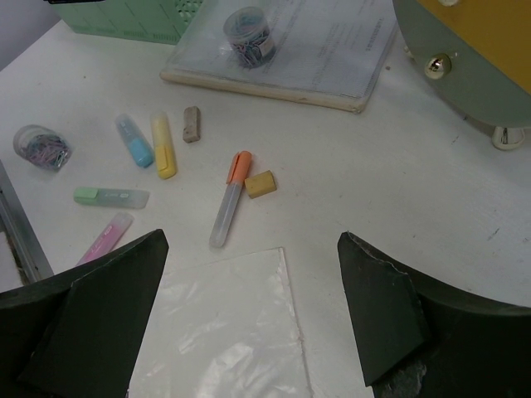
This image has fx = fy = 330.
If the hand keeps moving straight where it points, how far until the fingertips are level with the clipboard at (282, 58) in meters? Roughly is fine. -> 0.36
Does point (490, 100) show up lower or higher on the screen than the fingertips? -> higher
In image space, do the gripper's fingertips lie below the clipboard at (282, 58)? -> yes
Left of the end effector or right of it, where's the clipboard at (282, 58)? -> right
